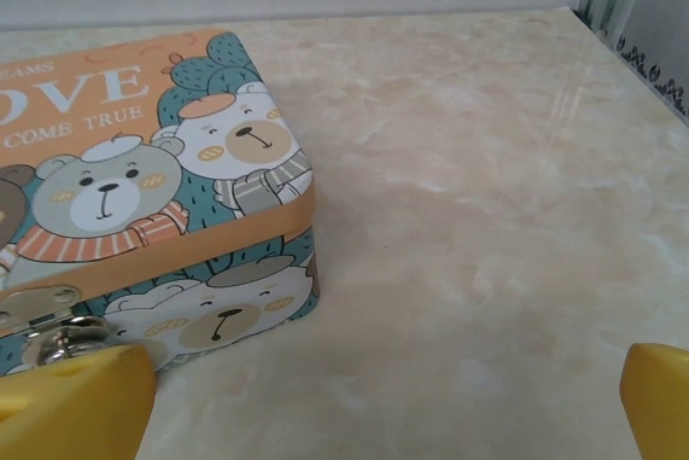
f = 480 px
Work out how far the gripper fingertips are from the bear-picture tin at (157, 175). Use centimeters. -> about 10.5 centimeters
